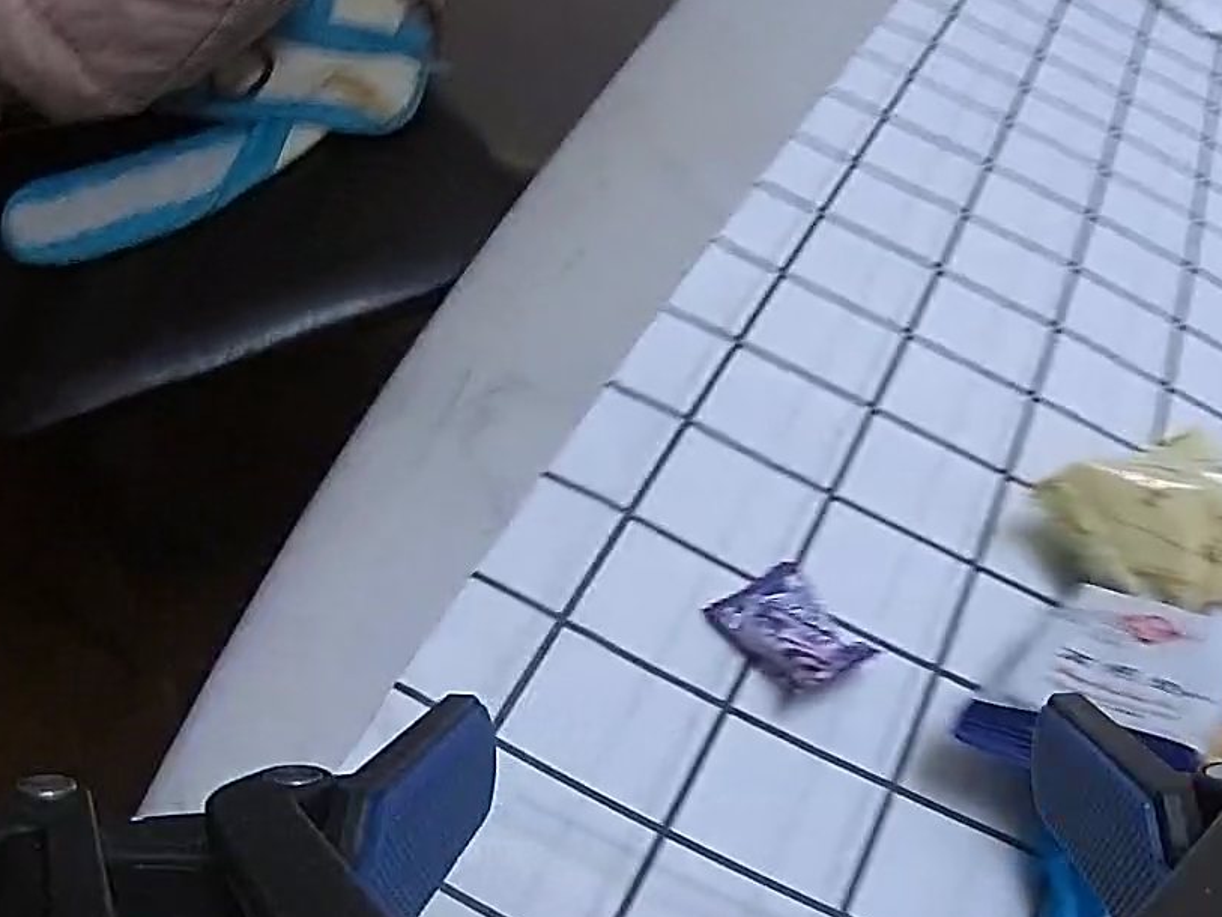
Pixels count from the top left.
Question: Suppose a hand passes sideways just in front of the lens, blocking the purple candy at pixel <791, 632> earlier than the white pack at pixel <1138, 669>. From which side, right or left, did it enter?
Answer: left

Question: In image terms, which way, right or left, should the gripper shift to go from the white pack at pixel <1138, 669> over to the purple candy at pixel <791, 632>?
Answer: left

